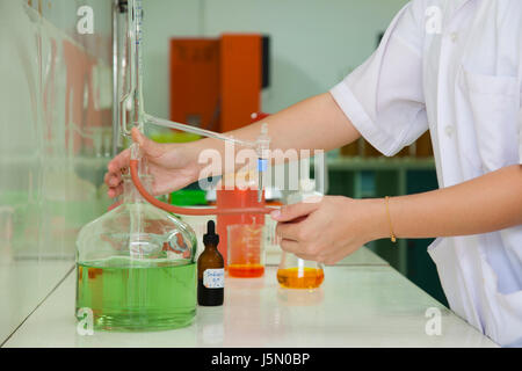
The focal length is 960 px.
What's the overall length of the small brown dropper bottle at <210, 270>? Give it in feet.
0.4ft.

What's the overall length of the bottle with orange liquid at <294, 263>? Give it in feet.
0.5ft.

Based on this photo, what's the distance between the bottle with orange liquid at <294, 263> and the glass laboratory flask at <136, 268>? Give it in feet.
1.2ft.

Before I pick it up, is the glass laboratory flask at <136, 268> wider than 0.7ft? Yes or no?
No.

